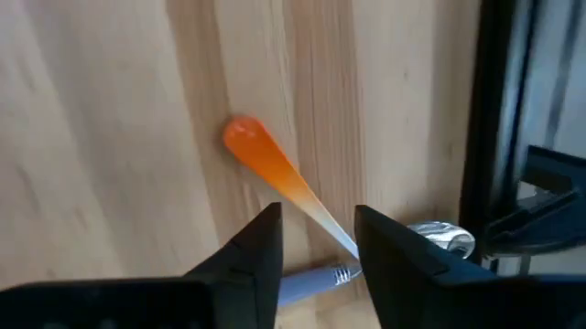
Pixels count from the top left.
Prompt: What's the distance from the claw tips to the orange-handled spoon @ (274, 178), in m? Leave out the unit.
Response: 0.036

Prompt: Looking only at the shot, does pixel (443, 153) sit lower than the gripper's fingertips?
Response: no

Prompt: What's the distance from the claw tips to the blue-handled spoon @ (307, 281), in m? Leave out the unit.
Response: 0.064

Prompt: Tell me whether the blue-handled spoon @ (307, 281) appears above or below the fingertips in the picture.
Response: below

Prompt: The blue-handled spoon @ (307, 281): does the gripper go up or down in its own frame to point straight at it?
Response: down

